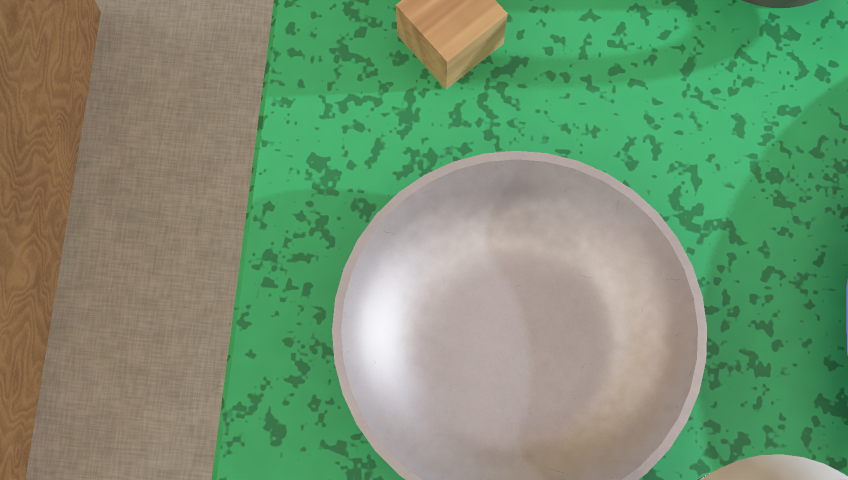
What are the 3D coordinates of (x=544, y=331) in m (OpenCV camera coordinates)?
(0.041, 0.031, 0.503)

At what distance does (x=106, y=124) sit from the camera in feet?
4.75

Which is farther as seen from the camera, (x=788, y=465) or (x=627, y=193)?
(x=627, y=193)

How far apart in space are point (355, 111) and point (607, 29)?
0.10m

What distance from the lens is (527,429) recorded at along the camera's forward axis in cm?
49.5

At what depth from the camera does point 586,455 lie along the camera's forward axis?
487 mm

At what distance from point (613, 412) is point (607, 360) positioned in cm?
1.8

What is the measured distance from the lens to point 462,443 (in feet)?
1.61

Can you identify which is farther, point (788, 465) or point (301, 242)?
point (301, 242)

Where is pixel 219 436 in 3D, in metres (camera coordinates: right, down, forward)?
(-0.070, 0.067, 0.500)

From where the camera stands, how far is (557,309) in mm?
505

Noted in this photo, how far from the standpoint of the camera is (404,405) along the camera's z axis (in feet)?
1.61

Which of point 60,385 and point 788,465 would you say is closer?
point 788,465

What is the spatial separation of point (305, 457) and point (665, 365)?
12.5 cm

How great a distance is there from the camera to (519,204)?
50.7 centimetres

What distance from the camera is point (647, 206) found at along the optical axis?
49.2 centimetres

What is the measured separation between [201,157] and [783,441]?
1.01 metres
